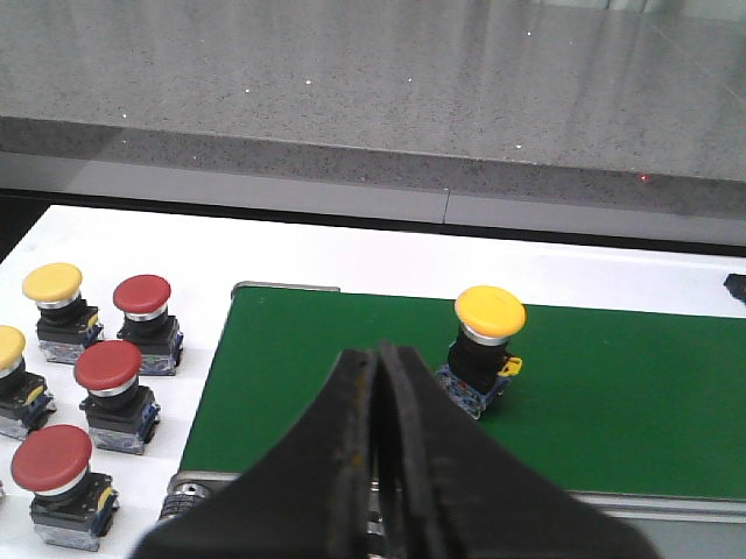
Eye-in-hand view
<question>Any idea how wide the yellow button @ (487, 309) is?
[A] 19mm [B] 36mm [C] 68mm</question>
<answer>B</answer>
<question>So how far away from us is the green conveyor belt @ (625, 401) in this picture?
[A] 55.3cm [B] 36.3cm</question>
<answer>B</answer>
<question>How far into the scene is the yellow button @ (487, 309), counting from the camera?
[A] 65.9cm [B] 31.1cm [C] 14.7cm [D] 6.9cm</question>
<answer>B</answer>
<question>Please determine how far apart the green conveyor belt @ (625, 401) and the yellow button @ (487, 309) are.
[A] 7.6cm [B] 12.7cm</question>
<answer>B</answer>
